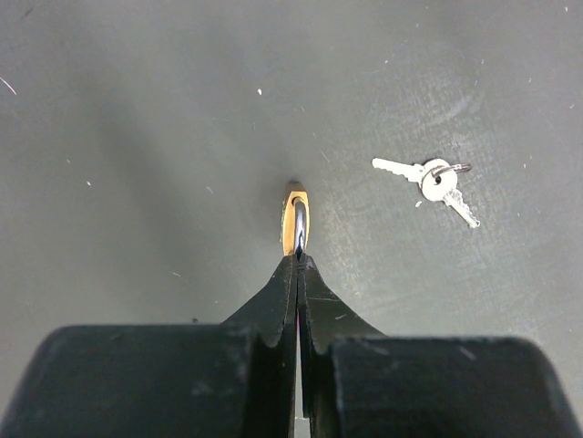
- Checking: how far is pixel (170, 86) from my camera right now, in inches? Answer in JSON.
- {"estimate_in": 7.2}
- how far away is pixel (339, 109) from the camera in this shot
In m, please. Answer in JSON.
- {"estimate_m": 0.188}
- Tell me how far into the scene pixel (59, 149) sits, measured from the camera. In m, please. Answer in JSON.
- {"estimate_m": 0.187}
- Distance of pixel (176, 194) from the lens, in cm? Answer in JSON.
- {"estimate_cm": 19.5}
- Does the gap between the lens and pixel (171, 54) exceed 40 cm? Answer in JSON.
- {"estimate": false}
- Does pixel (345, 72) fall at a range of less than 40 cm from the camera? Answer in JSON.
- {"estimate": true}
